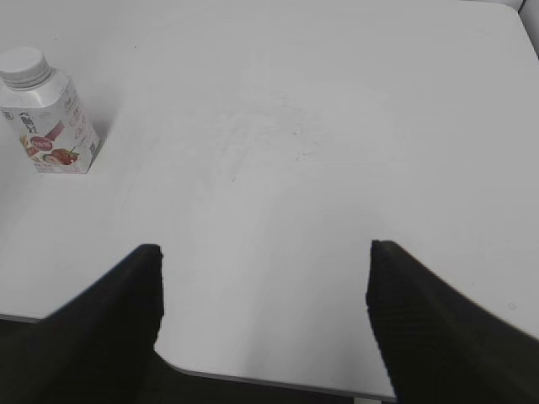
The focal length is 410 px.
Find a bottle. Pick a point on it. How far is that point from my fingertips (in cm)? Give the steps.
Where the fingertips would meet: pixel (267, 273), depth ≈ 12.1 cm
Bottle: pixel (53, 122), depth ≈ 38.6 cm
Forward = object depth - fingertip depth = 38.6 - 12.1 = 26.5 cm
Right of the fingertips ≈ -20.1 cm
Down from the fingertips ≈ -8.5 cm
Straight-line distance = √(forward² + right² + down²) = √(26.5² + (-20.1)² + (-8.5)²) = 34.3 cm
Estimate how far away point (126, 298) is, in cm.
9.3
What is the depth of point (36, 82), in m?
0.366
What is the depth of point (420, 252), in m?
0.388
